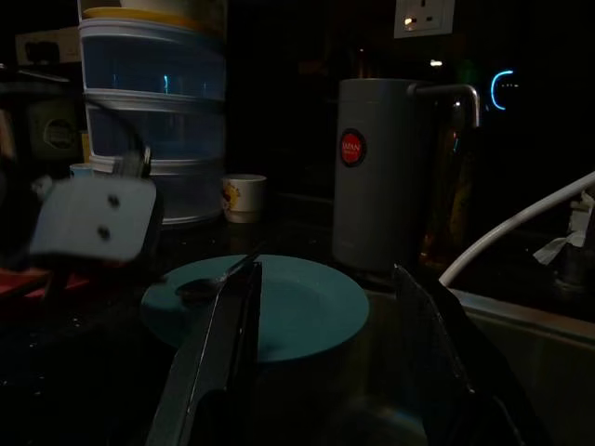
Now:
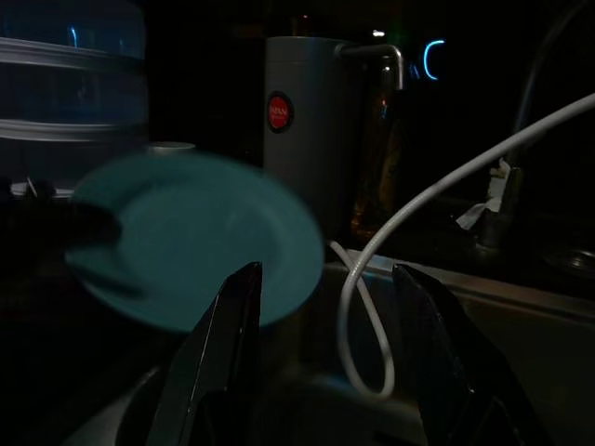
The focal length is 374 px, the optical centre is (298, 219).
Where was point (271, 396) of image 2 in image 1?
[338, 426]
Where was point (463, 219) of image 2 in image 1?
[541, 254]
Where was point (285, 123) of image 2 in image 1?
[358, 158]
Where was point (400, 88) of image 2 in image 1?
[477, 125]
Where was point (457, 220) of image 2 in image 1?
[535, 254]
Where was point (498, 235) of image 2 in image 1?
[582, 272]
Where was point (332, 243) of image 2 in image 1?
hidden
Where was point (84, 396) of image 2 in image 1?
hidden
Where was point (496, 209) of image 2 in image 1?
[579, 244]
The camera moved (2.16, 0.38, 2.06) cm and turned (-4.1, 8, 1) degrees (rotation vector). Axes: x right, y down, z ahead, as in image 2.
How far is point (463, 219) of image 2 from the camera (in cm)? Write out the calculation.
In image 1: (541, 254)
Lens distortion: small
Corrected for the turn = (541, 254) rotated by (4.1, -8, -1) degrees = (472, 222)
Shift in x = 472 - 463 = 9 px, too small to triangulate
Depth by eye ≈ 46.6 cm
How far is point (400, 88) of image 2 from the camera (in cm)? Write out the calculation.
In image 1: (477, 125)
Lens distortion: small
Corrected for the turn = (477, 125) rotated by (4.1, -8, -1) degrees = (418, 99)
Shift in x = 418 - 400 = 18 px
Pixels from centre = 418 - 298 = 120 px
Depth = (focal length * move right - pixels from centre * move ahead) / shift = (374 * 2.16 - 120 * 2.06) / 18 = (807.84 - 247.2) / 18 = 560.64 / 18 = 31.1 cm
